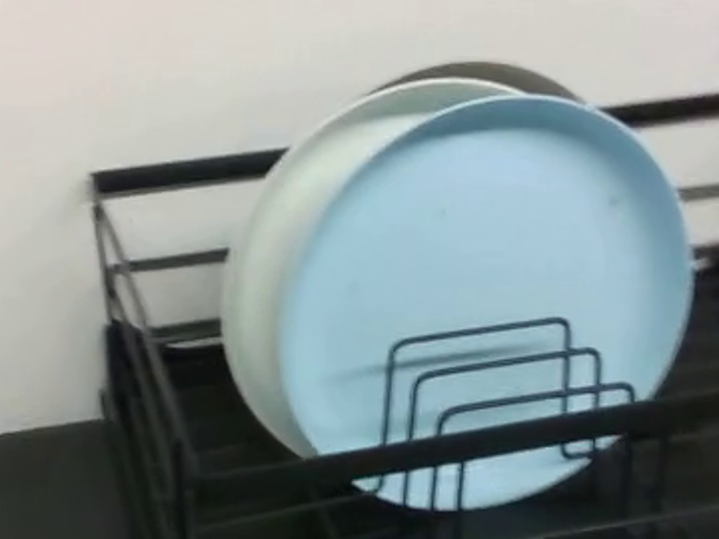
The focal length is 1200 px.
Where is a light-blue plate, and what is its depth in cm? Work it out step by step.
Position in the image: (522, 210)
Endpoints: (284, 297), (684, 228)
Span in pixels = √((684 − 284)² + (297 − 228)²) = 406 px
Physical span ≈ 19.2 cm
Distance from the camera = focal length × physical span / span in pixels = 1200 × 19.2 / 406 = 56.7 cm
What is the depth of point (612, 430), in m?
0.443
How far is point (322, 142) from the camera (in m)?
0.540
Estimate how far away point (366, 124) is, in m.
0.538
